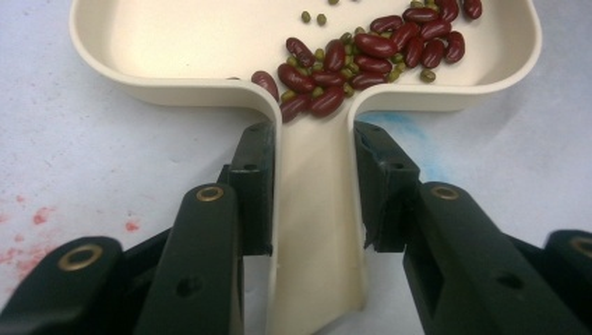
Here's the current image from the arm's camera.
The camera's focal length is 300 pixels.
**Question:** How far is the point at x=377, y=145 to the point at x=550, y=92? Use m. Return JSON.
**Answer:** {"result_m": 0.108}

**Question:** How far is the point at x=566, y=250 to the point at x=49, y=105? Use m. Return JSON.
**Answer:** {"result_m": 0.166}

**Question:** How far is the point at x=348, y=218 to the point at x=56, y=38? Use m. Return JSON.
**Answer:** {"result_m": 0.144}

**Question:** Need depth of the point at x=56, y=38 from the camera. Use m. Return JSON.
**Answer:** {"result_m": 0.130}

